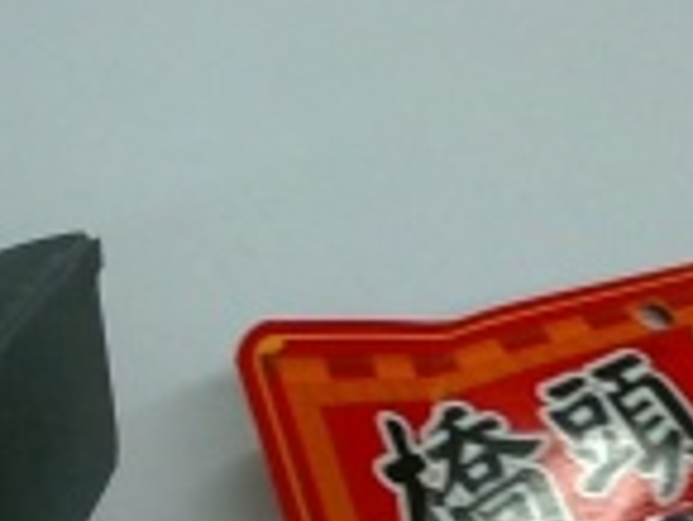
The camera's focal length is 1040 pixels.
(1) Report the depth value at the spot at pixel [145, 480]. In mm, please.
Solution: ~179 mm
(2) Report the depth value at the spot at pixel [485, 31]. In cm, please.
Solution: ~28.2 cm
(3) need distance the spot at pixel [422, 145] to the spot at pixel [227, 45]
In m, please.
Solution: ~0.057 m
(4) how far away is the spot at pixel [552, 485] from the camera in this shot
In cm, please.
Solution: ~17.7 cm
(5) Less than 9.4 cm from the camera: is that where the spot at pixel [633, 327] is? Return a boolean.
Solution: false
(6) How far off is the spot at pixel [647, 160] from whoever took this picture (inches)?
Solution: ~9.9 in
